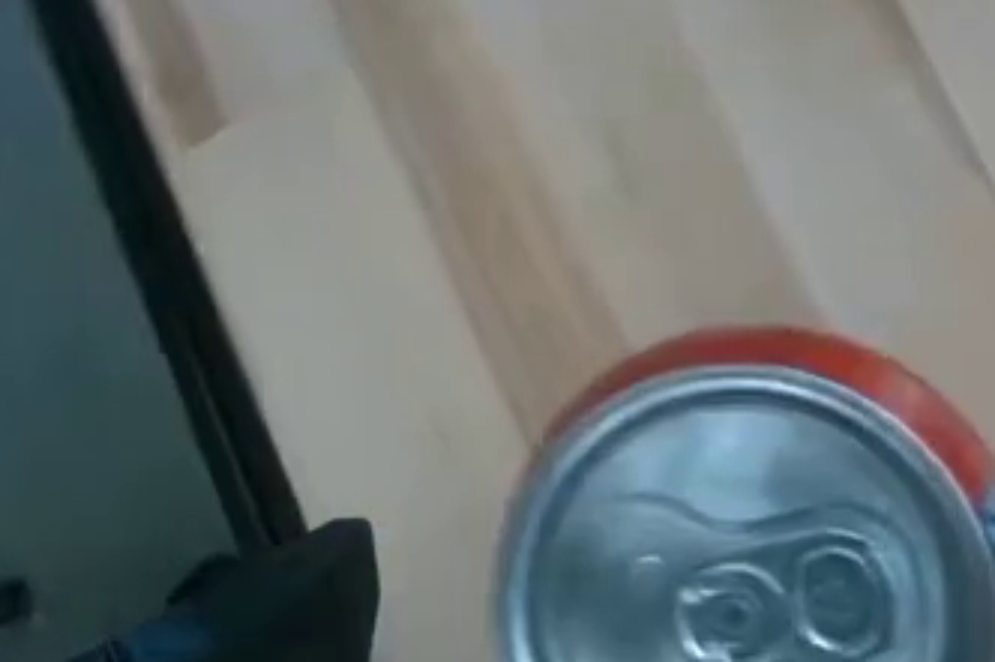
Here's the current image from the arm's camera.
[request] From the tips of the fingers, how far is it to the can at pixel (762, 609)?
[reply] approx. 0.006 m
